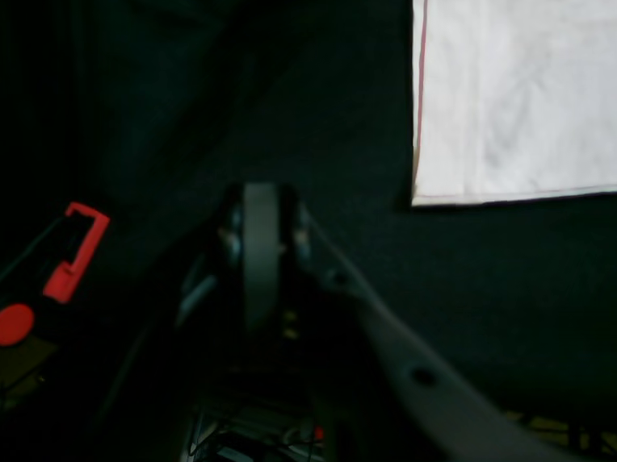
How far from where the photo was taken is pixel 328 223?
20.3 centimetres

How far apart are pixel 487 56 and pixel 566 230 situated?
3.26 inches

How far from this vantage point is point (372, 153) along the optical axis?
0.206 m

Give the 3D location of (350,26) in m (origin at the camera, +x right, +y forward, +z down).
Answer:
(0.021, 0.232, -0.106)

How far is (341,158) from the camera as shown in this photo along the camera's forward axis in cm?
21.1

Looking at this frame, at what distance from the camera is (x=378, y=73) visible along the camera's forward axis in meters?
0.218

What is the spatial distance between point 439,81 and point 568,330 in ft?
0.375

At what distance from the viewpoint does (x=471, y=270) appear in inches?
6.93

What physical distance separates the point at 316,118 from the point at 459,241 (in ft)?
0.301

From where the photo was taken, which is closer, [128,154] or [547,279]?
[547,279]

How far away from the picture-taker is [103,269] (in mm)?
240

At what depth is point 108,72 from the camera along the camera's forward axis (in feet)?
0.864

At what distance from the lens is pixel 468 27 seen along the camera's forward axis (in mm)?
207

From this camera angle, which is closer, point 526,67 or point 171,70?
point 526,67

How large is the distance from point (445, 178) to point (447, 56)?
0.059 meters

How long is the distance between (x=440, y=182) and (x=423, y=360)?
13.1 centimetres

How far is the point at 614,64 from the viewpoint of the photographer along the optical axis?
0.181 meters

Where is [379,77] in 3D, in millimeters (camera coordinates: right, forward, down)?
(33, 217, -74)

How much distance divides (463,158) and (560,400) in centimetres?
9.5

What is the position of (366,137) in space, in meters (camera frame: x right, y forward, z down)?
(0.026, 0.209, -0.044)
